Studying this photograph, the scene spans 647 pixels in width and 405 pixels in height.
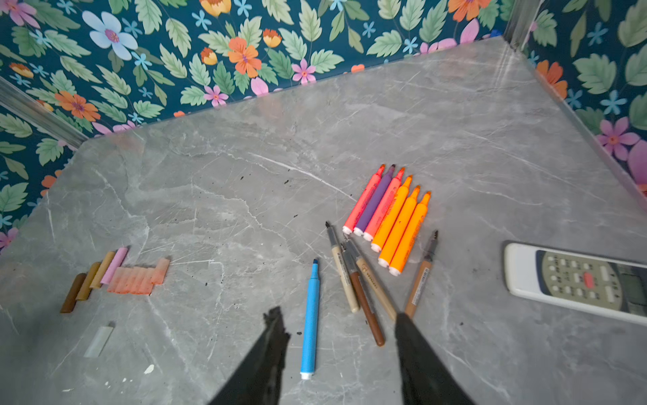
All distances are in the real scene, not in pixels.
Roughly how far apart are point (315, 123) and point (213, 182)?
23.2 cm

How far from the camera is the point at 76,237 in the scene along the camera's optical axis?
46.7 cm

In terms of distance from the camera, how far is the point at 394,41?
487 mm

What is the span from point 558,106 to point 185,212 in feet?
2.148

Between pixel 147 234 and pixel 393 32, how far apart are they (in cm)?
61.4

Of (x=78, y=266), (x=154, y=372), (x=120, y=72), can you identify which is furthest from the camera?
(x=120, y=72)

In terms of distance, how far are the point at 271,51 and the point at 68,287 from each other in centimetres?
57.3

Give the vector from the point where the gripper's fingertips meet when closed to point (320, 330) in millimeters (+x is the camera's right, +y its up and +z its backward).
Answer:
(-17, -102, -183)

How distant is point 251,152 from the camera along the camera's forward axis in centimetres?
46.7

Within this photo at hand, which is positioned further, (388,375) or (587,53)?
(587,53)

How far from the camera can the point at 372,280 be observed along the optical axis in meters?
0.285

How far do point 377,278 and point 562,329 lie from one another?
7.29 inches

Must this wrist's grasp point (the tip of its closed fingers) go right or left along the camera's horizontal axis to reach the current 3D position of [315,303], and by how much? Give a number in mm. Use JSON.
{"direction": "left", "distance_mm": 24}

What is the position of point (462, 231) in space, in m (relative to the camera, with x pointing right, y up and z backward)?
(0.167, -0.041, -0.294)

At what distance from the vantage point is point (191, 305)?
0.333m

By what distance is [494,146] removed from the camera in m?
0.342

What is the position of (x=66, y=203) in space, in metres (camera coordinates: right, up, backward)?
(-0.633, -0.013, -0.537)

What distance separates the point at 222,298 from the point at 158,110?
56.1 centimetres

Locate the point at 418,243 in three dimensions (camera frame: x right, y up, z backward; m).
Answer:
(0.112, -0.056, -0.300)

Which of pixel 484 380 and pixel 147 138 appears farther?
pixel 147 138

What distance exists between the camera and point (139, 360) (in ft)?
1.023

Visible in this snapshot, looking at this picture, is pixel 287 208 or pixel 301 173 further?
pixel 301 173

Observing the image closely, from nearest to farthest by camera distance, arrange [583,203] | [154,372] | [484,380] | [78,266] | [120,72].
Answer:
[484,380] < [583,203] < [154,372] < [78,266] < [120,72]

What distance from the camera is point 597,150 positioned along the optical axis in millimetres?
304

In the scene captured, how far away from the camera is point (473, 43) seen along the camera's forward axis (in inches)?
18.46

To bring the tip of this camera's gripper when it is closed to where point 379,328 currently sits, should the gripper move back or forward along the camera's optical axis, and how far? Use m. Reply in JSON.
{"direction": "forward", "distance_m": 0.169}

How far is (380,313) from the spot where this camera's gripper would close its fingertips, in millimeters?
201
